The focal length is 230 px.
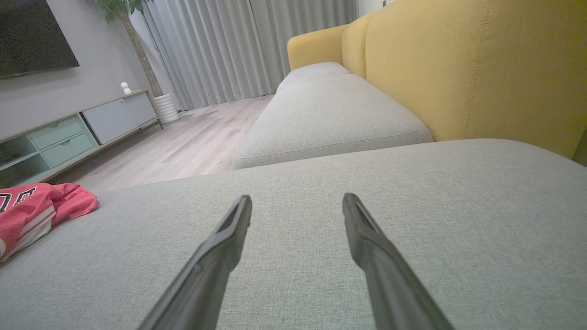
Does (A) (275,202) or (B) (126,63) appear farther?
(B) (126,63)

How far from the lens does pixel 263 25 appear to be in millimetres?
3145

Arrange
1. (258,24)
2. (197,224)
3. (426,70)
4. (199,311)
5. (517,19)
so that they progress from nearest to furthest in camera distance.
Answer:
(199,311), (197,224), (517,19), (426,70), (258,24)

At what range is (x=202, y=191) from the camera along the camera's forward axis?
393mm

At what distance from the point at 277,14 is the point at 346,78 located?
2.60 m

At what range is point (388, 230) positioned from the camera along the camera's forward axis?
235 millimetres

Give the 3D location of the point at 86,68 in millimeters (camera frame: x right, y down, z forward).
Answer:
(-2176, -1202, 2264)

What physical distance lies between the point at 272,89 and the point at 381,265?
12.561 ft

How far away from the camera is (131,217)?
0.36 m

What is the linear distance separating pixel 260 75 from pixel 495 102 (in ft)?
11.43

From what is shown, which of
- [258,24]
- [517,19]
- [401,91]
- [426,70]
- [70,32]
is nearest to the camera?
[517,19]

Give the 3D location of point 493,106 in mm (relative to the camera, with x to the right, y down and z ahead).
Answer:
(422, -163, 461)

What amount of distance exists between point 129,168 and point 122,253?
6.178 feet

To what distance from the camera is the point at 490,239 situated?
20.6 centimetres

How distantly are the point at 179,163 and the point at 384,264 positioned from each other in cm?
181.4

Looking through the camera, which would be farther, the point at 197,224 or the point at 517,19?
the point at 517,19

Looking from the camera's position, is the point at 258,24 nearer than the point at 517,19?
No

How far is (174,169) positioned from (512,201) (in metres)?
1.72

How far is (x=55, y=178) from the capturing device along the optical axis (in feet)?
6.19

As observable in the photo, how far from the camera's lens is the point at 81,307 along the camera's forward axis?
0.23m

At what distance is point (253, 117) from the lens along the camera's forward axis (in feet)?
7.96

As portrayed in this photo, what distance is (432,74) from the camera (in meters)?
0.58

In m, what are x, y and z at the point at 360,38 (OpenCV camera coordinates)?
(0.432, -0.943, 1.450)
